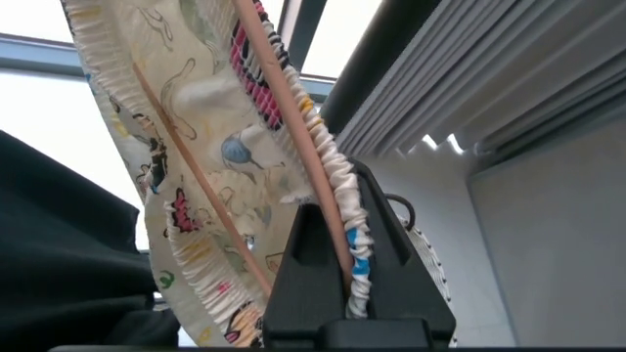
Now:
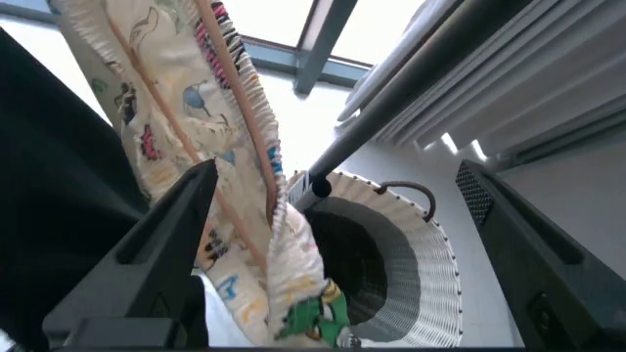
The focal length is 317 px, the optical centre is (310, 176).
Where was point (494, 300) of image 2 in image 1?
[490, 301]
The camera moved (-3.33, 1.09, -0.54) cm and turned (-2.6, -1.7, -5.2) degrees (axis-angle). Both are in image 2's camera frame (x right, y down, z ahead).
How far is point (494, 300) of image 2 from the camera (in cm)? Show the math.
In image 1: (490, 301)
Lens distortion: small
With the camera's turn undone = (490, 301) rotated by (2.6, 1.7, 5.2) degrees = (488, 303)
Shift in x = 488 - 494 = -6 px, too small to triangulate
Depth ≈ 155.5 cm
